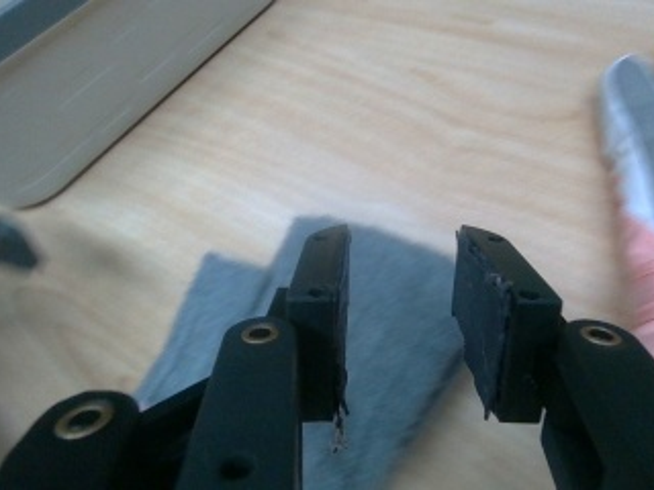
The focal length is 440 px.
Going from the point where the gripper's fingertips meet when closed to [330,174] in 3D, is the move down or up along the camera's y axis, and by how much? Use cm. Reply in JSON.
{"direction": "up", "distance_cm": 4.5}

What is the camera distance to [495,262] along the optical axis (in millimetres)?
85

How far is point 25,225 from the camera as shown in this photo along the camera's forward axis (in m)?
0.263

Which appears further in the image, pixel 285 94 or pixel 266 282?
pixel 285 94

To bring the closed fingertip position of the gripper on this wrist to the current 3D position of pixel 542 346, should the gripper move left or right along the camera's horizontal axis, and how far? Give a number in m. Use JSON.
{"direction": "right", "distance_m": 0.020}

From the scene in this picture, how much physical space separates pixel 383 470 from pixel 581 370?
0.105m

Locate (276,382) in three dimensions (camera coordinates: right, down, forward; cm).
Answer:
(-0.7, 1.9, 6.2)

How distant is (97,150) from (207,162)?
0.072 m

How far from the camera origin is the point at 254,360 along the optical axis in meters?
0.066

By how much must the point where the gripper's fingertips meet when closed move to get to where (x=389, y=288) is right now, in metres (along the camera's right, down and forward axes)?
(0.008, 0.009, 0.066)

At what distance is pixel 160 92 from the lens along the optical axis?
29.2 cm

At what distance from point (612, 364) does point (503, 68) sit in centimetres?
22.9

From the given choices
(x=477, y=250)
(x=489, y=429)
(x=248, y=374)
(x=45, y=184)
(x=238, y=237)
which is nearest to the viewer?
(x=248, y=374)

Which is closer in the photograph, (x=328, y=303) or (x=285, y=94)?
(x=328, y=303)

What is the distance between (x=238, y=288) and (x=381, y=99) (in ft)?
0.448

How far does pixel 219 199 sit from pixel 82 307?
8.4cm

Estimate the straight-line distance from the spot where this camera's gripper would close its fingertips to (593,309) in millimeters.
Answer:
104

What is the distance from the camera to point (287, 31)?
0.312 m

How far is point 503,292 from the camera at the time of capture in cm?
7.6

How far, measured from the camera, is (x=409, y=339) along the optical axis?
0.537 ft

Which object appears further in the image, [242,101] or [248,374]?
[242,101]

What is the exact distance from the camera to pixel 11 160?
0.791ft

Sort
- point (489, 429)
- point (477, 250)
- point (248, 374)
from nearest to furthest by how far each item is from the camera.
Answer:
point (248, 374) → point (477, 250) → point (489, 429)

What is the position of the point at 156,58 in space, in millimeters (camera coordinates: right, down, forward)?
(-104, -115, 279)

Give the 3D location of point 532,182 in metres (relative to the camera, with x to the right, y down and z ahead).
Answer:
(0.097, -0.029, 0.202)

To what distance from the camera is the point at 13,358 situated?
0.707 ft

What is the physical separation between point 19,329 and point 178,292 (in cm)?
8.1
